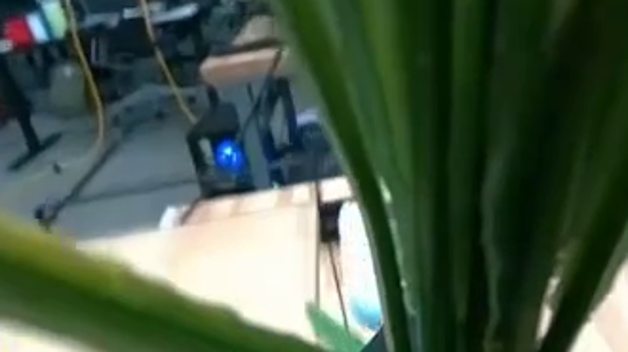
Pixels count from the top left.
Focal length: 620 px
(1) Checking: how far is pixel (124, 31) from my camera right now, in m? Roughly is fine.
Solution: 4.1 meters
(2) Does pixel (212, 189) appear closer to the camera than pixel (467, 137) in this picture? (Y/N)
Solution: N
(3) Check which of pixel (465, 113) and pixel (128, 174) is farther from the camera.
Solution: pixel (128, 174)
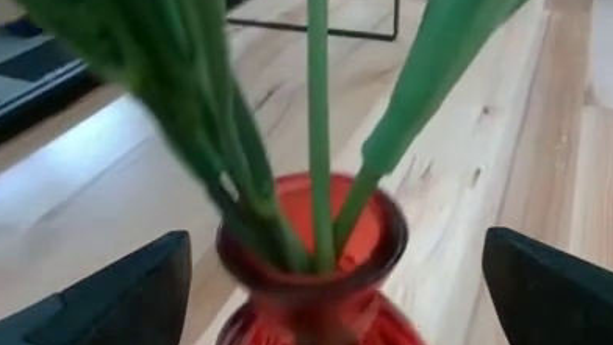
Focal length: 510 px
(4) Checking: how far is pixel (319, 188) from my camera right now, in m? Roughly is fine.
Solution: 0.1 meters
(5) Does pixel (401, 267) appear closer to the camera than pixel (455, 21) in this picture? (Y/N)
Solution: N
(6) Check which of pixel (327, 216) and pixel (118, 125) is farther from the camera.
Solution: pixel (118, 125)
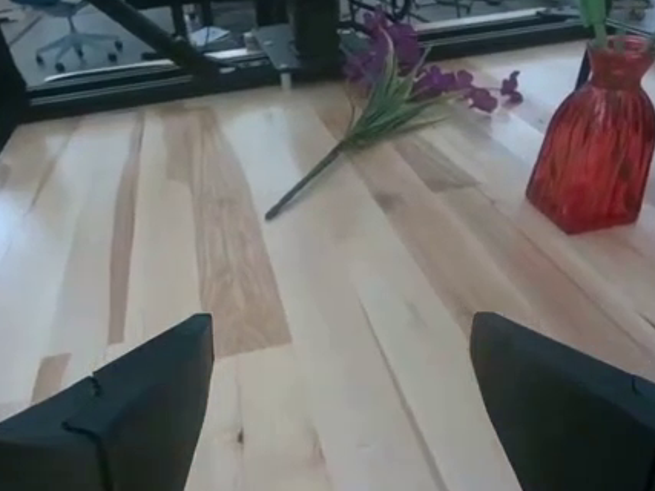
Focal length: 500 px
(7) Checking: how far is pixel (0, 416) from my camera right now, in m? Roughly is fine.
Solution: 0.2 meters
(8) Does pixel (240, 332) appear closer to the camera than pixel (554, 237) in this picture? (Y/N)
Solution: Y
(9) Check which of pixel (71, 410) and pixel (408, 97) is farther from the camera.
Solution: pixel (408, 97)
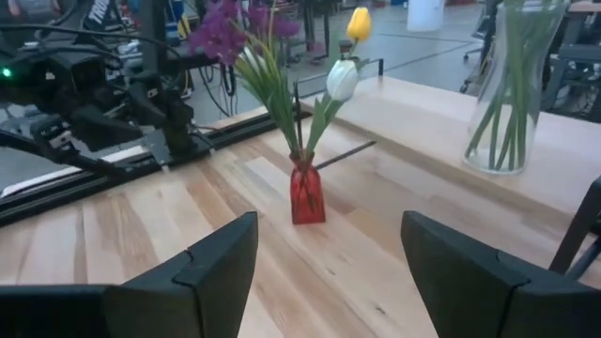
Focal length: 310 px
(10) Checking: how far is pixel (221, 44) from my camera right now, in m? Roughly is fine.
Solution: 0.3 meters
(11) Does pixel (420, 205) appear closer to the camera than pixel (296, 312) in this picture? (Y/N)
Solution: N
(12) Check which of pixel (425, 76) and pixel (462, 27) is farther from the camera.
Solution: pixel (462, 27)
